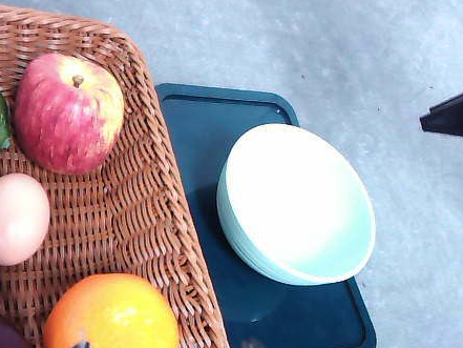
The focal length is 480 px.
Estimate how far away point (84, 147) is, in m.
0.310
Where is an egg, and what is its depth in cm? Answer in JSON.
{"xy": [12, 218], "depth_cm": 28.2}
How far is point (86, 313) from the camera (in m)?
0.262
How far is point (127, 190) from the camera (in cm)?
34.9
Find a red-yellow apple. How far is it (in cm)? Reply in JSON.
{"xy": [69, 104], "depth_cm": 29.3}
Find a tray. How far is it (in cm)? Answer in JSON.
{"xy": [317, 326], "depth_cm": 40.8}
